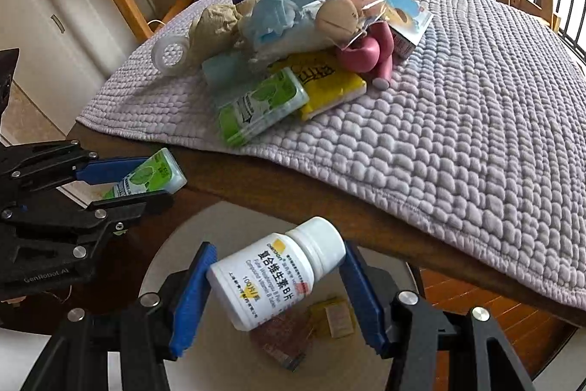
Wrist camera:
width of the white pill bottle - 28 mm
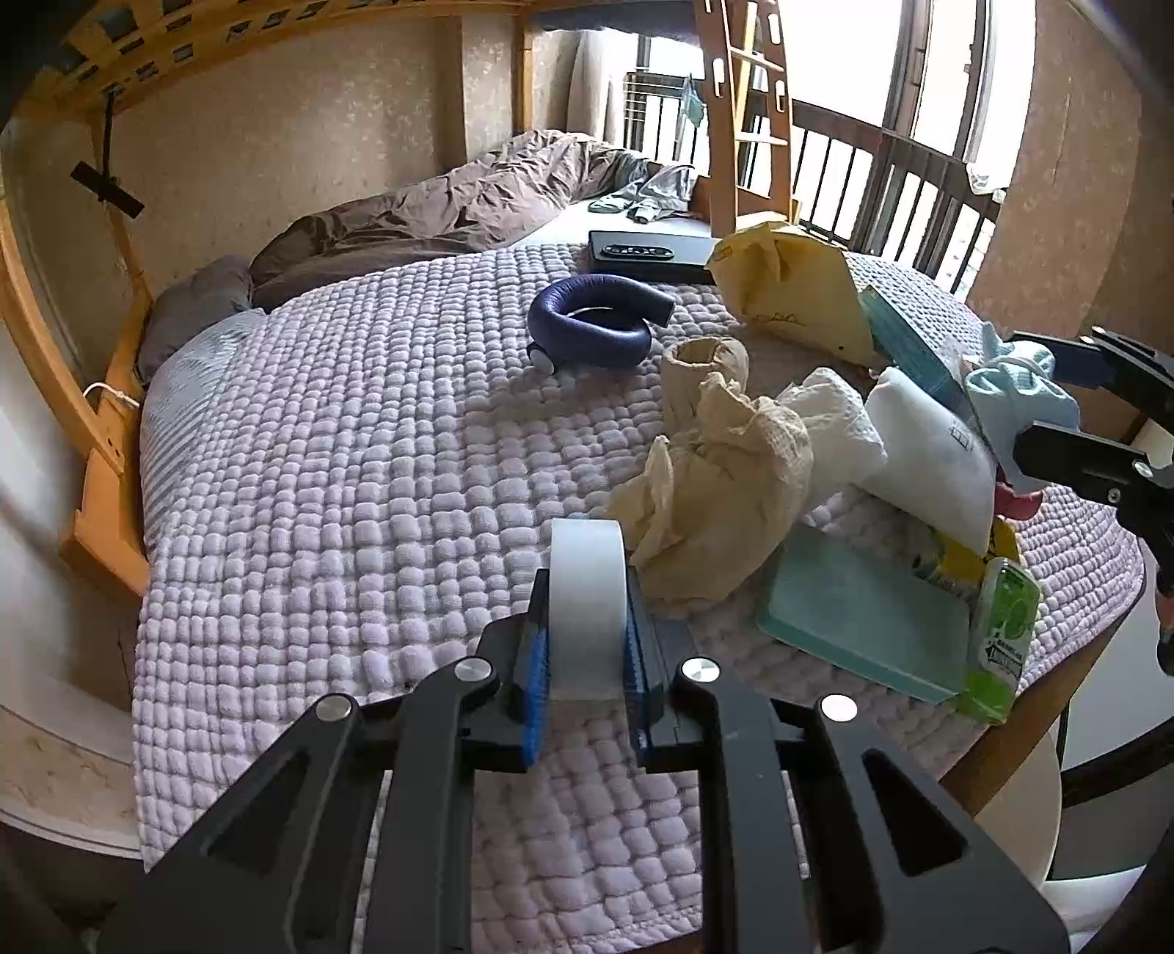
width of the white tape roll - 16 mm
